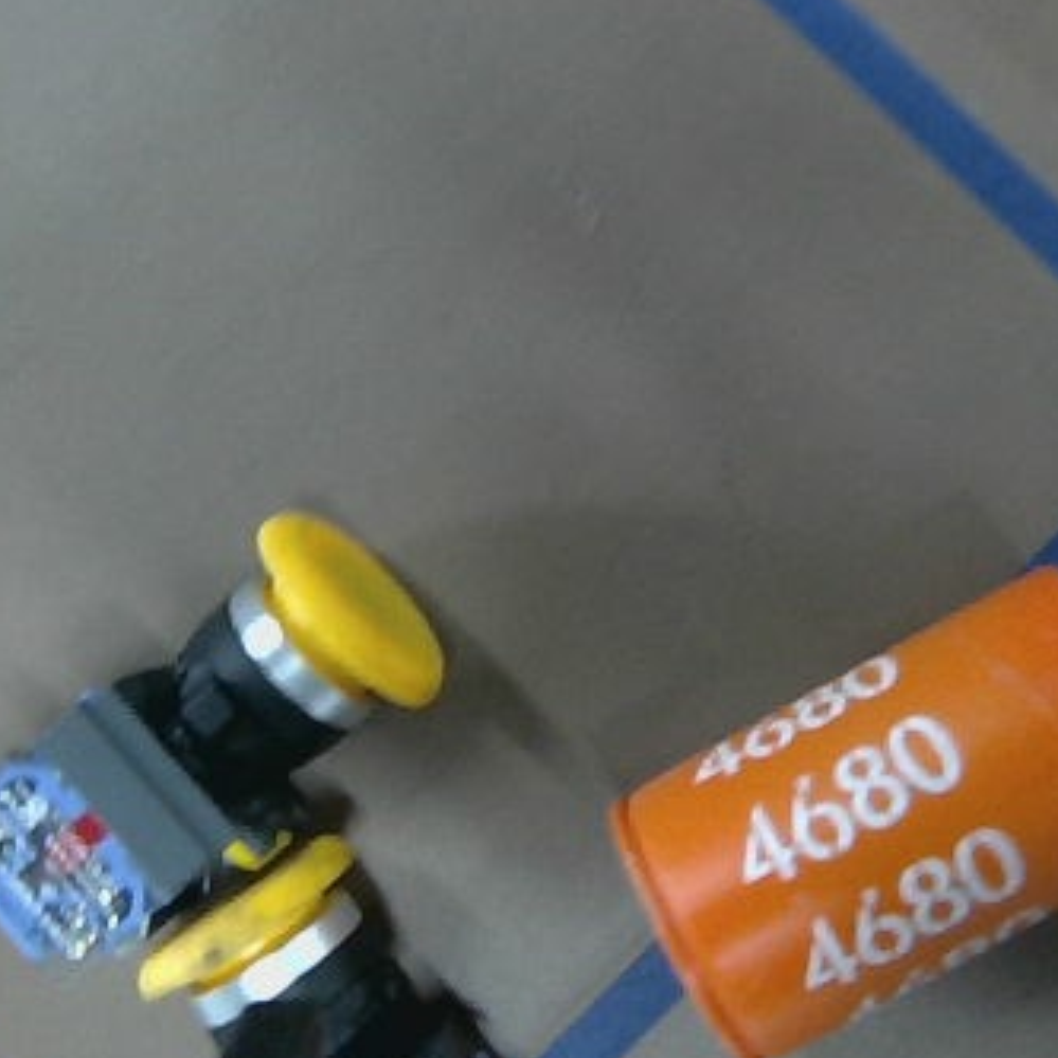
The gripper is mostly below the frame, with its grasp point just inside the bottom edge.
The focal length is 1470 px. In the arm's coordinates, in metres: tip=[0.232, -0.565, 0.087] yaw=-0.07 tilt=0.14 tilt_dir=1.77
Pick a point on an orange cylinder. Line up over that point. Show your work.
Orange cylinder: at (1005, 764)
Spot straight below the gripper: (729, 918)
Gap right in the picture ≈ 0.040 m
Gap up in the picture ≈ 0.021 m
Picture right, in the arm's axes = (cos(yaw), sin(yaw)) = (cos(-0.07), sin(-0.07)) = (0.998, -0.070)
Picture up, in the arm's axes = (-sin(yaw), cos(yaw)) = (0.070, 0.998)
Move = gap right × picture right + gap up × picture up = 0.040 × (0.998, -0.070) + 0.021 × (0.070, 0.998) = (0.041, 0.018) m
New position = tip + move = (0.232, -0.565) + (0.041, 0.018) = (0.273, -0.547) m
Length of the move = √(0.041² + 0.018²) = 0.045 m
Already lined up (within 0.02 m)? 0.045 ≥ 0.02, so no
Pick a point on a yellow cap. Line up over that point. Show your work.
Yellow cap: at (341, 605)
Spot straight below the gripper: (729, 918)
Gap right in the picture ≈ -0.057 m
Gap up in the picture ≈ 0.044 m
Picture right, in the arm's axes = (cos(yaw), sin(yaw)) = (cos(-0.07), sin(-0.07)) = (0.998, -0.070)
Picture up, in the arm's axes = (-sin(yaw), cos(yaw)) = (0.070, 0.998)
Move = gap right × picture right + gap up × picture up = -0.057 × (0.998, -0.070) + 0.044 × (0.070, 0.998) = (-0.054, 0.048) m
New position = tip + move = (0.232, -0.565) + (-0.054, 0.048) = (0.178, -0.517) m
Length of the move = √((-0.054)² + 0.048²) = 0.072 m
Already lined up (within 0.02 m)? 0.072 ≥ 0.02, so no
